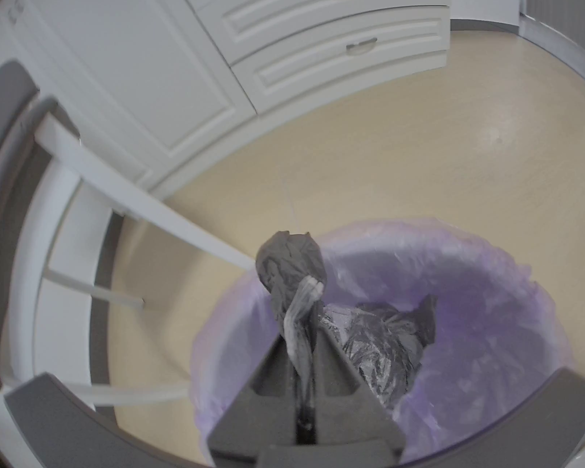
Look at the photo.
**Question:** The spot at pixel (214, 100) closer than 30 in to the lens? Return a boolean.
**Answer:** True

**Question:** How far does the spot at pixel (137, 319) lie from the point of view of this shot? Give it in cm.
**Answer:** 52.3 cm.

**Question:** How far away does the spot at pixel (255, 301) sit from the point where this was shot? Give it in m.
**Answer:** 0.114 m.

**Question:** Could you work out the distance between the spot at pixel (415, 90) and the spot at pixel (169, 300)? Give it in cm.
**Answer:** 103.6 cm.

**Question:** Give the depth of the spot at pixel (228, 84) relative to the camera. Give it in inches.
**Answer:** 17.6 in.

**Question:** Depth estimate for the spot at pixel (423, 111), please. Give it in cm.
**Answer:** 41.1 cm.

